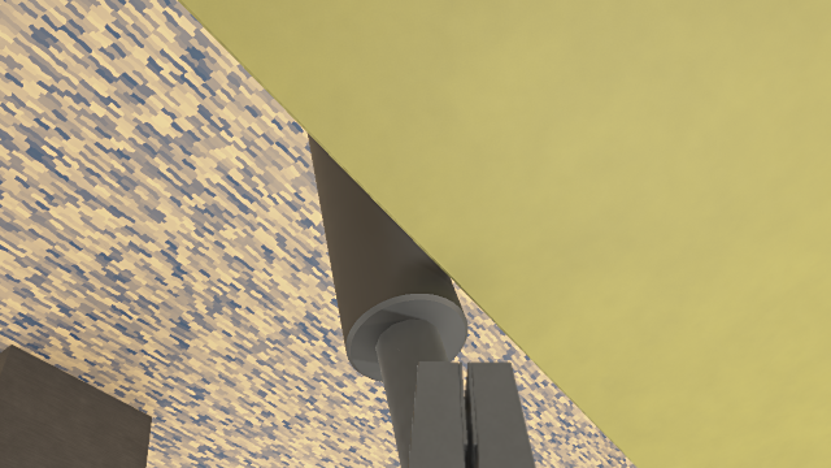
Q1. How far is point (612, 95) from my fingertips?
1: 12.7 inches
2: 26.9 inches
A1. 1: 12.7 inches

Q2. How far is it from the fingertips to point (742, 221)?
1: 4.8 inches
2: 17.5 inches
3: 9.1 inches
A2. 2: 17.5 inches

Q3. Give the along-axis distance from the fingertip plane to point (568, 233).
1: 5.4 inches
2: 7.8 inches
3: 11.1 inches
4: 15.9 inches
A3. 3: 11.1 inches

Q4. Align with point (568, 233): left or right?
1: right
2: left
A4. 1: right

